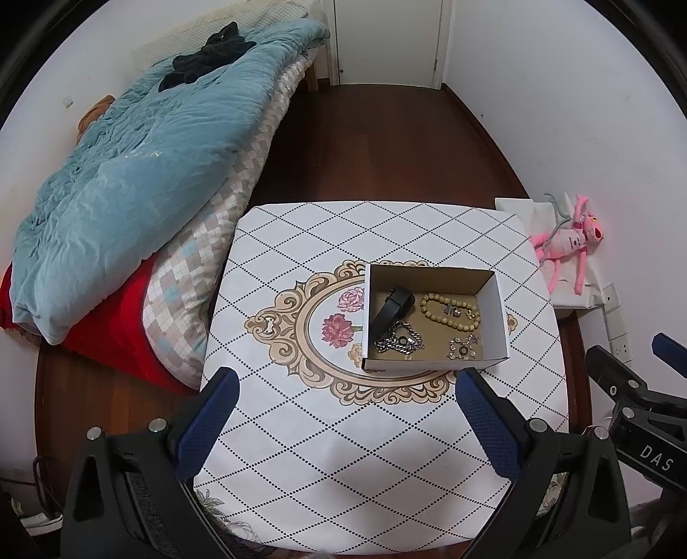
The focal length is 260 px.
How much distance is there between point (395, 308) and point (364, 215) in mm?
203

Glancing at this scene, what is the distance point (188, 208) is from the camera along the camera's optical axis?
0.399 metres

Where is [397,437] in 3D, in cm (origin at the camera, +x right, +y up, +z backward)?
(6.7, -18.5, -29.7)

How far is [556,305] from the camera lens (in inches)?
24.15

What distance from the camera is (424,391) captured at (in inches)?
12.63

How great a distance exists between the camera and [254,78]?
0.580 metres

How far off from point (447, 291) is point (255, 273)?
0.981ft

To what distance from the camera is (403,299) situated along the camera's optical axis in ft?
1.066

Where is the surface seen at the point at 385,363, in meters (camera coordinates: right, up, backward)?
(0.045, -0.080, -0.287)

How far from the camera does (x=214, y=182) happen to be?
0.447m

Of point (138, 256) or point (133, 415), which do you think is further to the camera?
point (133, 415)

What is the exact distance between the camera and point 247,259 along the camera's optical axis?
16.49 inches

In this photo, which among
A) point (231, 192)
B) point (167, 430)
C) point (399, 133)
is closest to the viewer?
point (167, 430)

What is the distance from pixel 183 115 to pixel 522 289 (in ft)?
2.489

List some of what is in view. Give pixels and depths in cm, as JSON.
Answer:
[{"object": "table", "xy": [326, 452], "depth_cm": 29.2}, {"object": "box", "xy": [434, 363], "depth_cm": 28.7}]

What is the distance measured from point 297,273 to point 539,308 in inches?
16.24

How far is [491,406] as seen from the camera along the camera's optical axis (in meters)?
0.077

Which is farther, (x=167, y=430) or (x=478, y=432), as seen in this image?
(x=478, y=432)
